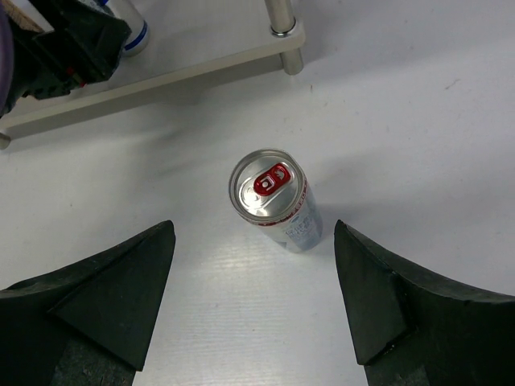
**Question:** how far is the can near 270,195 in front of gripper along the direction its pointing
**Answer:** roughly 0.048 m

